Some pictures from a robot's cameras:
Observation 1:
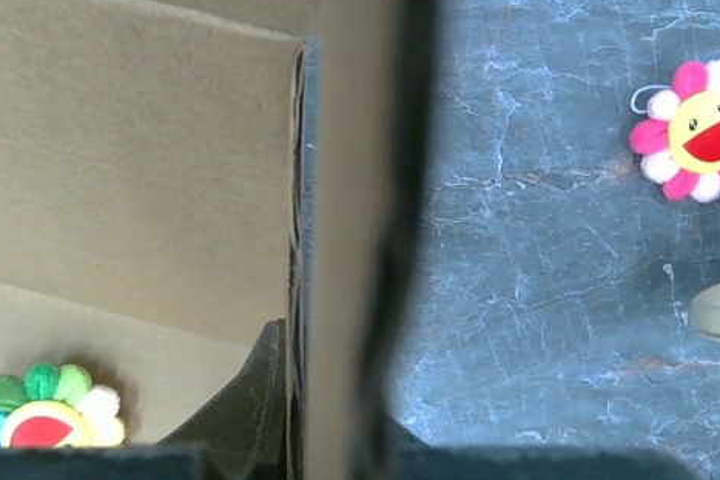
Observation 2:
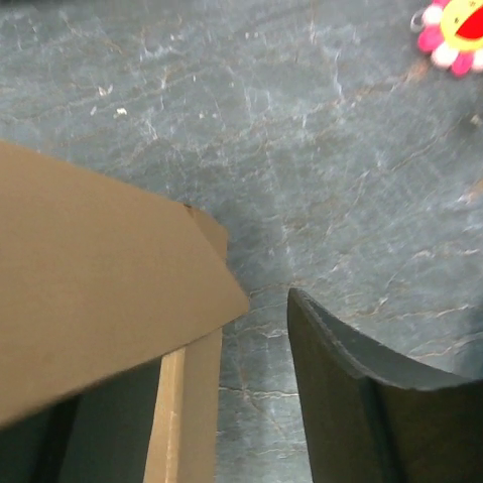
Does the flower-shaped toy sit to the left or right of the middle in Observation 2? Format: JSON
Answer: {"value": "right"}
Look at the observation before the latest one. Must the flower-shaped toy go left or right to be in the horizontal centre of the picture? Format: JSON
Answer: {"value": "left"}
